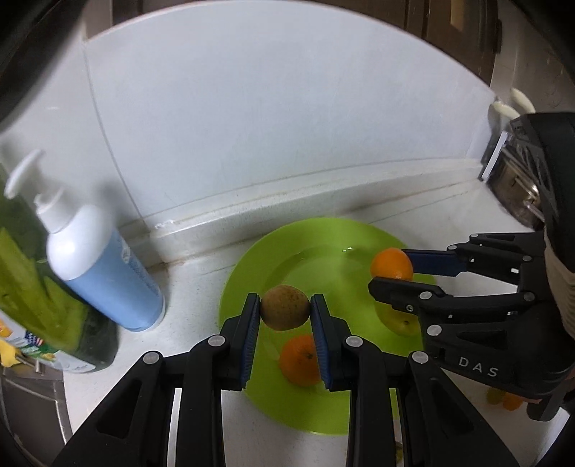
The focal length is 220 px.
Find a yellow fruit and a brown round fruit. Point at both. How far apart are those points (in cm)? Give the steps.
Yellow fruit: pixel (404, 325), depth ≈ 15.6 cm
Brown round fruit: pixel (285, 307), depth ≈ 10.8 cm
Gap across the image ≈ 10.7 cm
Depth gap = 15.6 - 10.8 = 4.8 cm
Total distance = √(gap across the image² + depth gap²) = √(10.7² + 4.8²) = 11.7 cm
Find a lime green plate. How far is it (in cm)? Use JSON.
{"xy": [323, 237], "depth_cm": 24.1}
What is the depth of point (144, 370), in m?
0.055
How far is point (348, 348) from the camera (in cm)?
7.3
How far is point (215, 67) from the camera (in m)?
0.121
